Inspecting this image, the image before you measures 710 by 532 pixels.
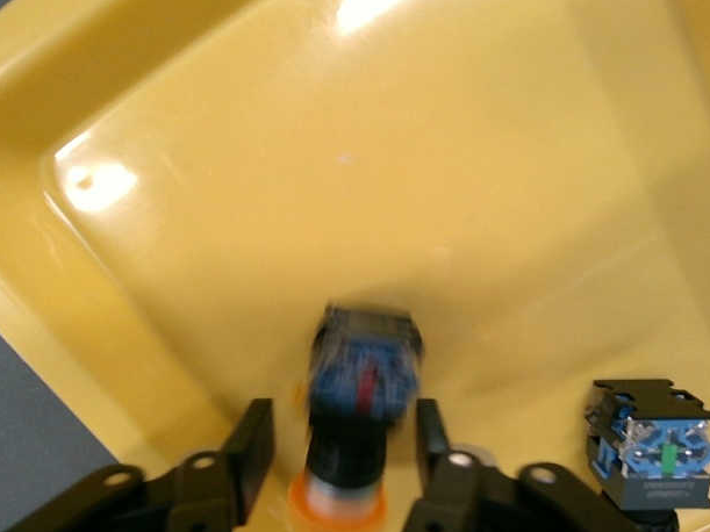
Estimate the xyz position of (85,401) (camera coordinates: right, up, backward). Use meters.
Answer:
(-0.090, -0.045, -0.149)

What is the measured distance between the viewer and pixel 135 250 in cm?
16.7

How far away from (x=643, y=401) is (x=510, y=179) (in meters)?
0.098

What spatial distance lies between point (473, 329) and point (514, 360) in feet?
0.073

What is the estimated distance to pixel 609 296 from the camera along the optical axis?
172 mm

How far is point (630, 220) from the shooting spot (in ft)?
0.539

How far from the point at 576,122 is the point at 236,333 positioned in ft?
0.482

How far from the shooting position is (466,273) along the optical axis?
169mm

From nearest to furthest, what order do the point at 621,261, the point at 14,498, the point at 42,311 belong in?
the point at 42,311, the point at 621,261, the point at 14,498

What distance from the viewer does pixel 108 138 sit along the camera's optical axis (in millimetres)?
156

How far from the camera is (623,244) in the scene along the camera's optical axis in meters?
0.167

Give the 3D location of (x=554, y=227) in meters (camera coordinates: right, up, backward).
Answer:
(0.074, 0.014, -0.165)

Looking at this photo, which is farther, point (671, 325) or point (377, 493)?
point (671, 325)

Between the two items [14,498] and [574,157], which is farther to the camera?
[14,498]

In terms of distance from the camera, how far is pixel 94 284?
0.163m

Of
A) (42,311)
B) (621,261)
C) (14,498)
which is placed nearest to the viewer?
(42,311)

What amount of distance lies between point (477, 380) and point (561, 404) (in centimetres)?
3.9

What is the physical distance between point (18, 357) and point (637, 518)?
0.252 metres

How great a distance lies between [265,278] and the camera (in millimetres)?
169

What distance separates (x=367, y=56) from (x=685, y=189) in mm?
125

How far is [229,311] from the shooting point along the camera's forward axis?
17.3 cm

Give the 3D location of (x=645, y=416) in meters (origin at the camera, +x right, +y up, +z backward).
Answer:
(0.104, -0.054, -0.157)
